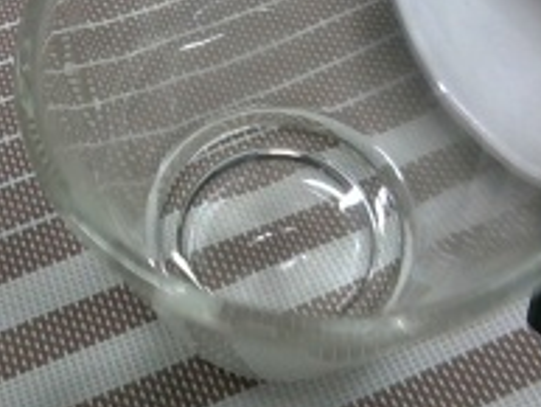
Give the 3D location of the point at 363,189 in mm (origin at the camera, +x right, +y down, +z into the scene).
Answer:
(23, -4, 160)

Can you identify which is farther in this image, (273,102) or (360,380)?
(273,102)

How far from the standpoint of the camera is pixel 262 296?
148mm

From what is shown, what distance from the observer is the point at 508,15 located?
172mm

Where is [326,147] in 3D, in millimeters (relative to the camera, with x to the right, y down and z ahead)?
(14, -15, 164)

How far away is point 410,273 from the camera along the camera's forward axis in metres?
0.152

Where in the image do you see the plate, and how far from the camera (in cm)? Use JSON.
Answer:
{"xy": [489, 18], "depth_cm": 17.0}

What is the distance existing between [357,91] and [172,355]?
86mm

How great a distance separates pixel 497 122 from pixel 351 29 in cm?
4.9

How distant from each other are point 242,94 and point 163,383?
7.9 centimetres

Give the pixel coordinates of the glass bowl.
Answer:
[320, 113]

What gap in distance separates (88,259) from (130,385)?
0.107 feet

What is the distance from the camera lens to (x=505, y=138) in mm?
150

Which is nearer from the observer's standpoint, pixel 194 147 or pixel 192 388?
pixel 192 388

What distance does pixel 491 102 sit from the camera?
15.6 cm

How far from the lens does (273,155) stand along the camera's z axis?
16.2 centimetres

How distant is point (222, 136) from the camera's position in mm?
163

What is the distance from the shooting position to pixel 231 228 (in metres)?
0.154
